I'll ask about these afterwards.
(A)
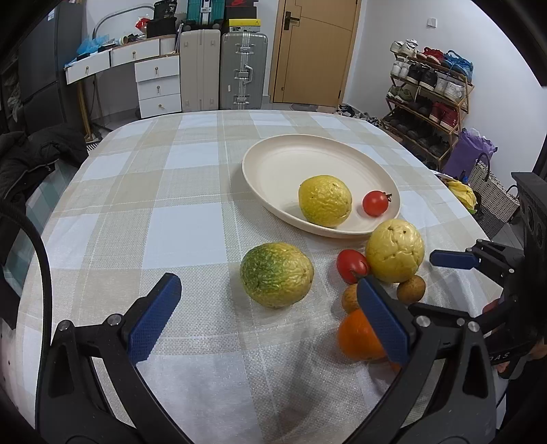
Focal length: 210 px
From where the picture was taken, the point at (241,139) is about 0.333 meters away.
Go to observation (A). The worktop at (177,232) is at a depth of 0.184 meters.
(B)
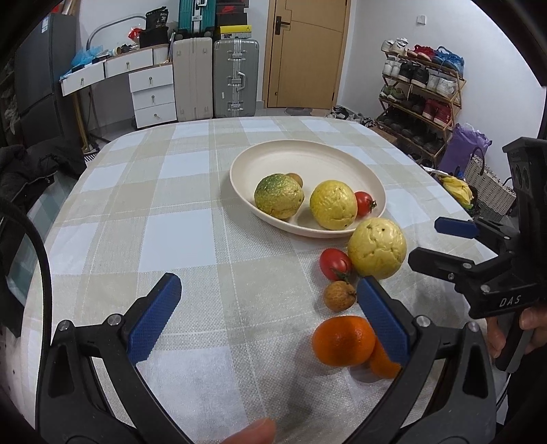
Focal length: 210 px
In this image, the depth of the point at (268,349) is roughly 0.128 meters.
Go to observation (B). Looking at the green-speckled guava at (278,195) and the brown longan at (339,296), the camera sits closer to the brown longan.
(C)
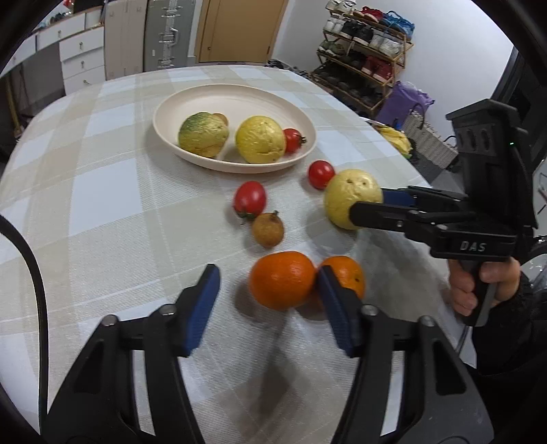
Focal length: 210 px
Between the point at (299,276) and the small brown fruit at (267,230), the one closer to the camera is the point at (299,276).
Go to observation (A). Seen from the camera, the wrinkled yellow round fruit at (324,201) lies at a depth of 0.175 meters.
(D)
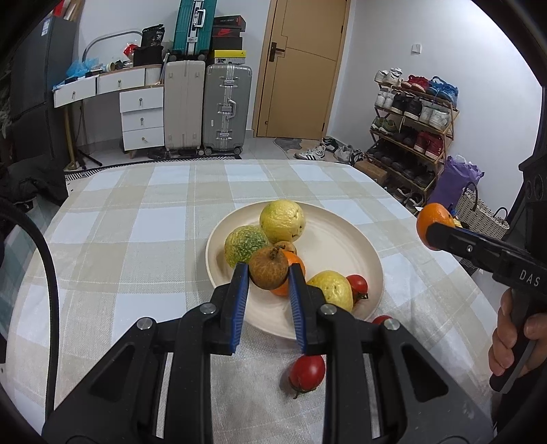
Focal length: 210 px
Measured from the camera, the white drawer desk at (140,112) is 1.191 meters away.
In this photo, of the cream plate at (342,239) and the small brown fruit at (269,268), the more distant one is the cream plate.
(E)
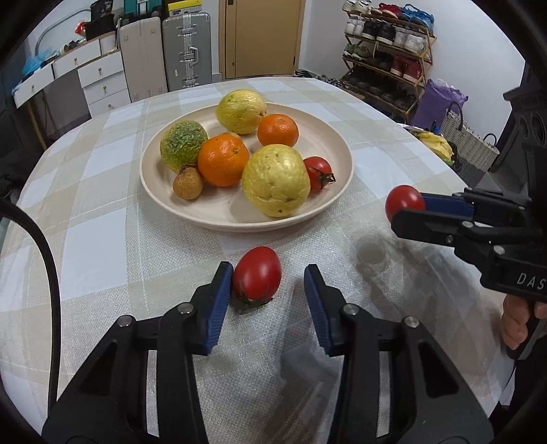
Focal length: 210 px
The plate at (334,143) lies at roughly 0.206 meters from the camera.
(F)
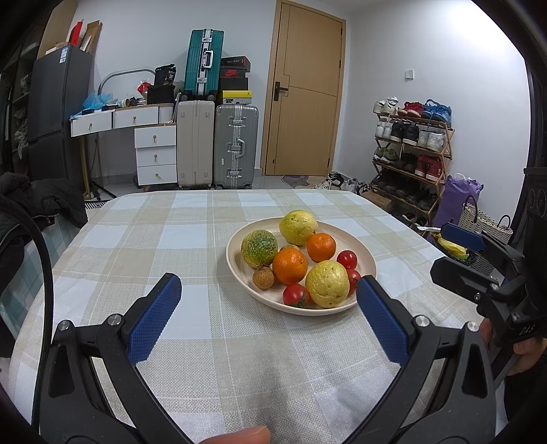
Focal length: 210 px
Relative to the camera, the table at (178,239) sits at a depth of 0.304 meters.
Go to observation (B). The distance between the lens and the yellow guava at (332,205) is 0.187 meters.
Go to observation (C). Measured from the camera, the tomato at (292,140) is 0.222 meters away.
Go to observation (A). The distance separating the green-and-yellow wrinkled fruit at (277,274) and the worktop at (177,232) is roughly 0.112 meters.
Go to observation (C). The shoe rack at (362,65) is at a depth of 1.106 meters.
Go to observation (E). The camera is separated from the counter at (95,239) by 0.133 meters.
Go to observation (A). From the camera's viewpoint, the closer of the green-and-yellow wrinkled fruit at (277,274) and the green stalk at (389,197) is the green-and-yellow wrinkled fruit.
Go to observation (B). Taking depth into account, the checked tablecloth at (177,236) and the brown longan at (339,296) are 0.160 meters apart.
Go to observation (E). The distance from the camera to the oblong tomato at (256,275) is 0.106 meters.
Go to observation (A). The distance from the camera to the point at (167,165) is 0.260 meters.
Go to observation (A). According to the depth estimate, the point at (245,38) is 1.096 meters from the camera.
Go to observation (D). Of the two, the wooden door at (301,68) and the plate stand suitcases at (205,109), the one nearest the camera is the plate stand suitcases.
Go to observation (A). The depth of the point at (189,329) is 0.124 meters.
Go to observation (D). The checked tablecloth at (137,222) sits 0.251 meters from the camera.
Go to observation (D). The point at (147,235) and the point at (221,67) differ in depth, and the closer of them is the point at (147,235).
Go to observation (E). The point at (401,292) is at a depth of 0.124 meters.
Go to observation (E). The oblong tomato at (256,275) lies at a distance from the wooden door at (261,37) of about 2.309 meters.
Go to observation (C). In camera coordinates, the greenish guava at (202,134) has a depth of 0.165 meters.
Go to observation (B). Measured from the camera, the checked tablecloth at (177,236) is 0.198 meters away.
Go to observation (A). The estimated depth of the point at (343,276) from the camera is 0.156 meters.
